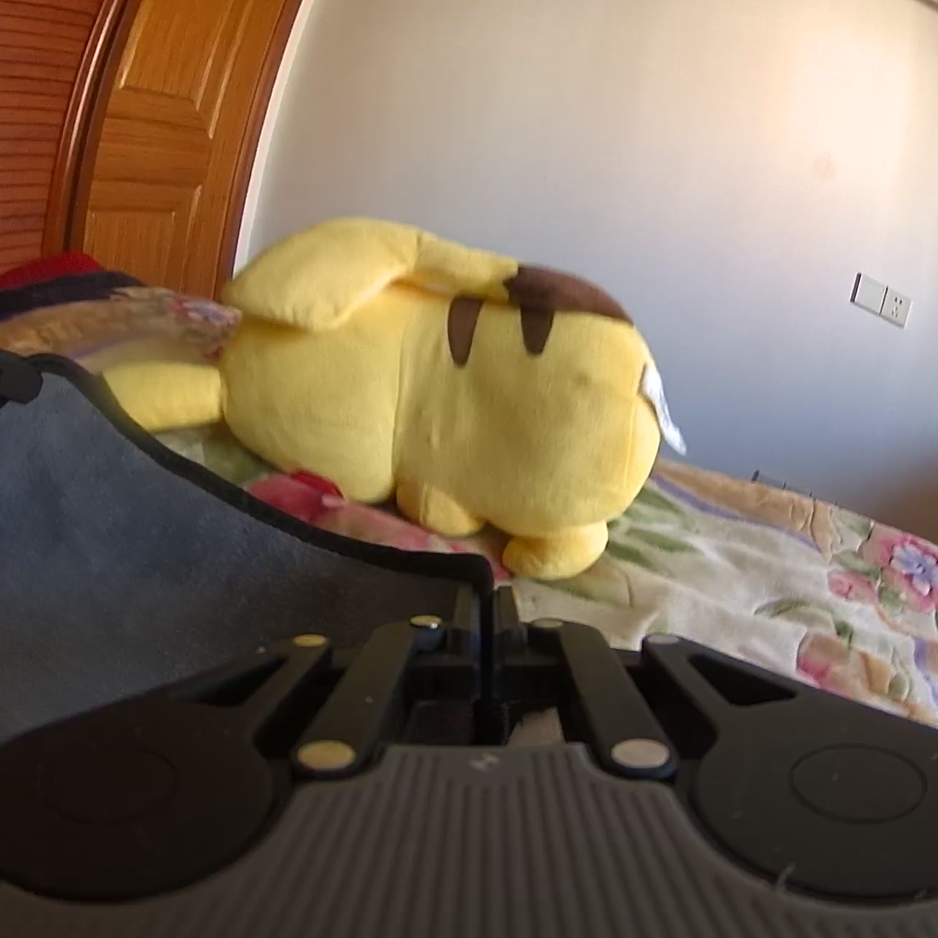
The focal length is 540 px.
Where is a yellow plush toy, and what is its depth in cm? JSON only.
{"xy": [461, 382], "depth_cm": 38.8}
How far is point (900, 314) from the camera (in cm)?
102.3
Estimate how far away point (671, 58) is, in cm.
102.8
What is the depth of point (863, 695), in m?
0.320
